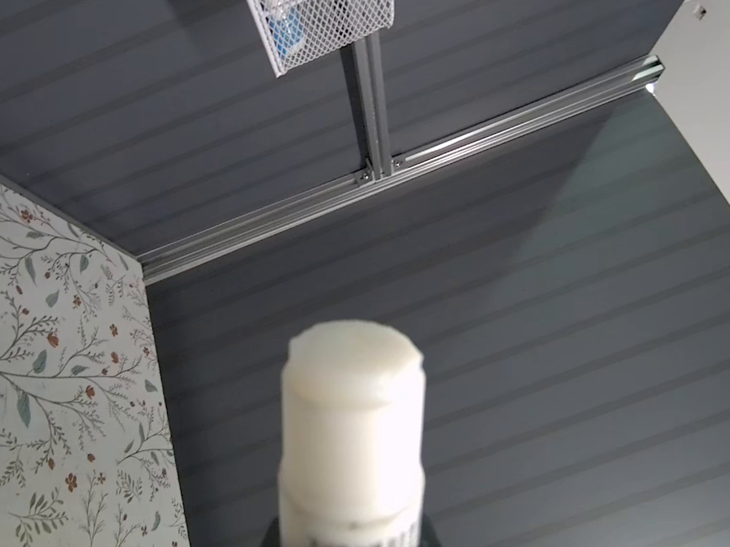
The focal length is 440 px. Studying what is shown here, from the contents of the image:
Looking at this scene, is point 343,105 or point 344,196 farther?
point 344,196

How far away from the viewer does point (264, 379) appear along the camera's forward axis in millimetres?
708

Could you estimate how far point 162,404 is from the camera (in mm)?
656

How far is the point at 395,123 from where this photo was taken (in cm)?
69.3

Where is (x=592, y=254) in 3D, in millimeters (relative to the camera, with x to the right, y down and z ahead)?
(355, -26, 702)

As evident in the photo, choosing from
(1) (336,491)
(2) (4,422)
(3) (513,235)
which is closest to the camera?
(1) (336,491)

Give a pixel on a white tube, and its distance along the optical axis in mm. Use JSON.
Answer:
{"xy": [350, 442], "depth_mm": 64}

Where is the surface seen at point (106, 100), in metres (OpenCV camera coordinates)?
(-0.292, -0.181, 0.488)

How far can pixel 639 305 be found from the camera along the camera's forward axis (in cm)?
66.9

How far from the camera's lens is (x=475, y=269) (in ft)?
2.36

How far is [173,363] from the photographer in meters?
0.74

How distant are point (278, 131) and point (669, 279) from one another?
61.3cm

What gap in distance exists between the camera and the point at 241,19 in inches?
18.21

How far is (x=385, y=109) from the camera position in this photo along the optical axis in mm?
622

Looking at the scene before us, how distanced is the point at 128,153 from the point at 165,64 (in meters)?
0.14

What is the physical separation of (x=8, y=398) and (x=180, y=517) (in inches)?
12.05

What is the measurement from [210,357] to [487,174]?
1.829 ft

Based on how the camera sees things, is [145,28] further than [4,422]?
Yes
